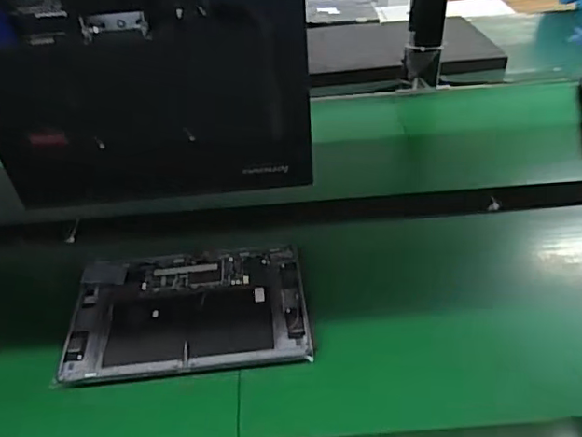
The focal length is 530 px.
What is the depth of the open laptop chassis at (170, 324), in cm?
59.7
